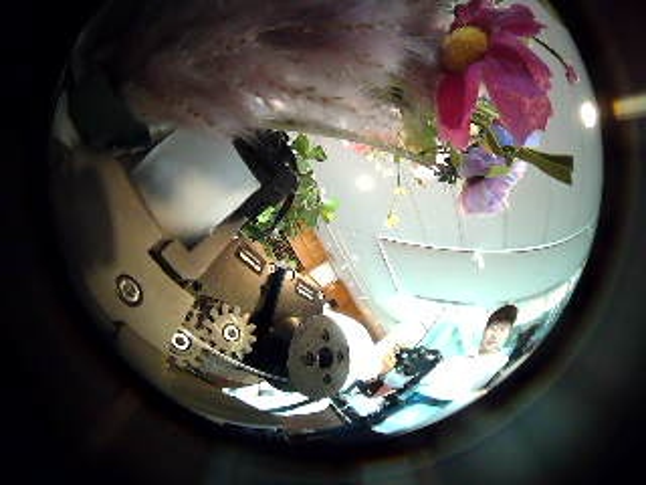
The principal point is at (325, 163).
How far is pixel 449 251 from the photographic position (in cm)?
150.6

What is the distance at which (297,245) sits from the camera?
19.575 feet

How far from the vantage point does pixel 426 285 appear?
193.4cm

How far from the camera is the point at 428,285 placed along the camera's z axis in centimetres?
188.9

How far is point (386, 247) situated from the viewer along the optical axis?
2.629m

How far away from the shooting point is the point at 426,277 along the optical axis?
191.1 cm
